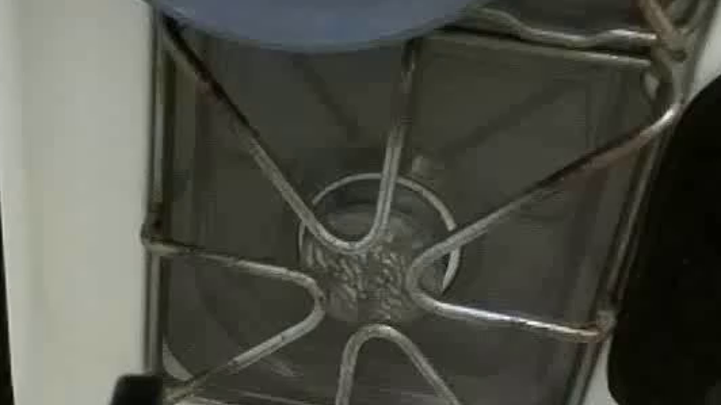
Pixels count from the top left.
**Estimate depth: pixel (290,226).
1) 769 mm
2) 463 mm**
2) 463 mm

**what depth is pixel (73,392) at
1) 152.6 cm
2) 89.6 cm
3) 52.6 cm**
3) 52.6 cm

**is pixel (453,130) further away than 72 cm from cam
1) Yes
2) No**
2) No

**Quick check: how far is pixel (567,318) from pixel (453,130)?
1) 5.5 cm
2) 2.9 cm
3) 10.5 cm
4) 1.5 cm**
3) 10.5 cm

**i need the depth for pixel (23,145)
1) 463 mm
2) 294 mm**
1) 463 mm

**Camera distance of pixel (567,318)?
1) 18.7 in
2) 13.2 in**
1) 18.7 in

